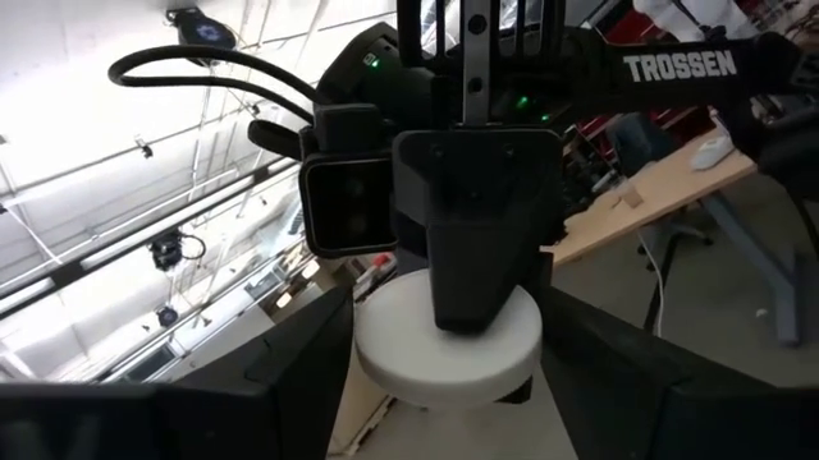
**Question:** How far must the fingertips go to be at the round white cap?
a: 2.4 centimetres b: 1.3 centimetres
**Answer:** a

